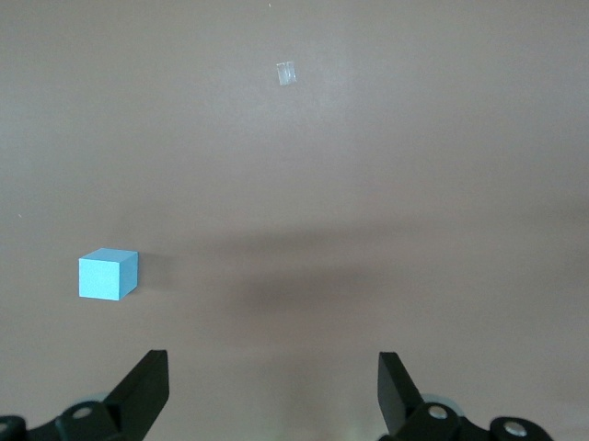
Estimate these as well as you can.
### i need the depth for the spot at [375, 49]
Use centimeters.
50.5 cm

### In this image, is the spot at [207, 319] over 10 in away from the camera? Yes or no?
yes

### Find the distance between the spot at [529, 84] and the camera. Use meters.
0.512 m

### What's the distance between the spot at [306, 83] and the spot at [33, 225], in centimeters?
48.9 cm

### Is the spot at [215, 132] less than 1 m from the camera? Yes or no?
yes

